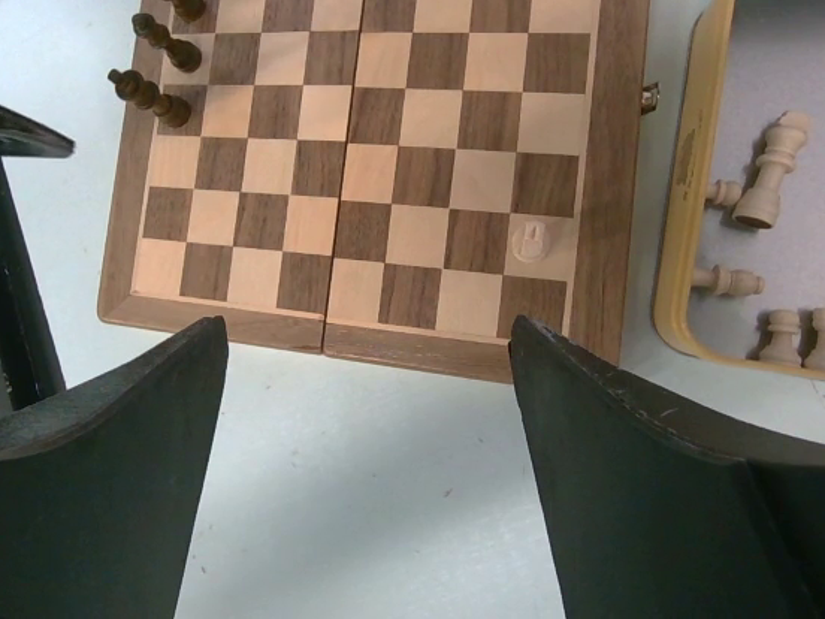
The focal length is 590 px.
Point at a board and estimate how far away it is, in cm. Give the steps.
Location: (396, 94)
Endpoints: (193, 111), (634, 147)
Apparent span = sqrt((634 - 193)^2 + (147 - 111)^2) = 442 px
Physical span ≈ 23.6 cm
Depth = focal length * physical span / apparent span = 590 * 23.6 / 442 = 31.5 cm
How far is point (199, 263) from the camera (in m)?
0.325
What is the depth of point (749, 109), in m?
0.280
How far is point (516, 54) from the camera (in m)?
0.290
